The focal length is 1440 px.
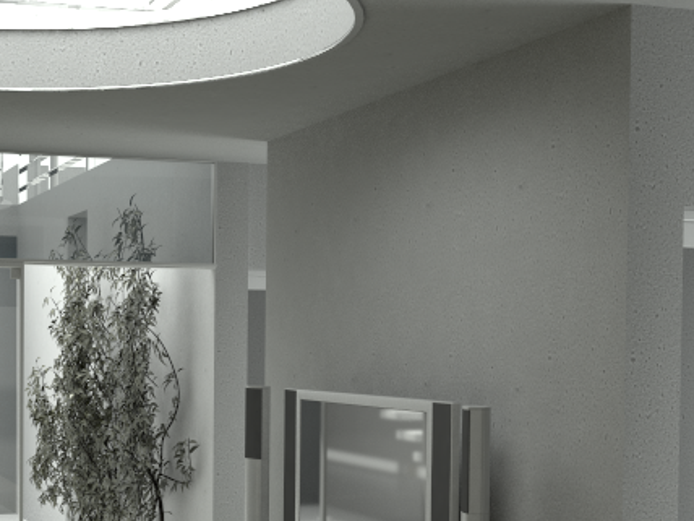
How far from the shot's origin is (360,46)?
5.11 metres

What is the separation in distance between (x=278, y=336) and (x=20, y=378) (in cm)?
149

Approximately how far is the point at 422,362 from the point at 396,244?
54cm

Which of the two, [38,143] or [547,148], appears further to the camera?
[38,143]

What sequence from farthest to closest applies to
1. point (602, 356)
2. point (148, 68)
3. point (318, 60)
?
point (148, 68) > point (318, 60) > point (602, 356)

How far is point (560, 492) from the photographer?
478 cm

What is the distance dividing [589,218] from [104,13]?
86.8 inches

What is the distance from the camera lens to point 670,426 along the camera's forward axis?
4536 millimetres

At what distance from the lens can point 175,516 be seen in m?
8.73

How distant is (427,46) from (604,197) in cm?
90

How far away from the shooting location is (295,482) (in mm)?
6303

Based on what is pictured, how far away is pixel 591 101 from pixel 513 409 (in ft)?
3.59

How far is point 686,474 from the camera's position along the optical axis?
476 centimetres

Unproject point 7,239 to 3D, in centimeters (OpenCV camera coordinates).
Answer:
(-183, -12, 769)

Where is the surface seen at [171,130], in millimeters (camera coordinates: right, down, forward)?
(-857, -629, 7029)

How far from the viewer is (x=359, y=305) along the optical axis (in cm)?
631

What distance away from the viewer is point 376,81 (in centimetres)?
579

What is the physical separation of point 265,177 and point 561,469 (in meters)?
3.92

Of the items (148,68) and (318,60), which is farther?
(148,68)

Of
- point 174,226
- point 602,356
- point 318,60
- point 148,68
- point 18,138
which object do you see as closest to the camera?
point 602,356

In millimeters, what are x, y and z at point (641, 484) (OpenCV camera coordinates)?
(900, 690, 4484)

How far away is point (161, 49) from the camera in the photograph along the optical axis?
5776mm

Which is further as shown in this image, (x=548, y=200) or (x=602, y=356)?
(x=548, y=200)
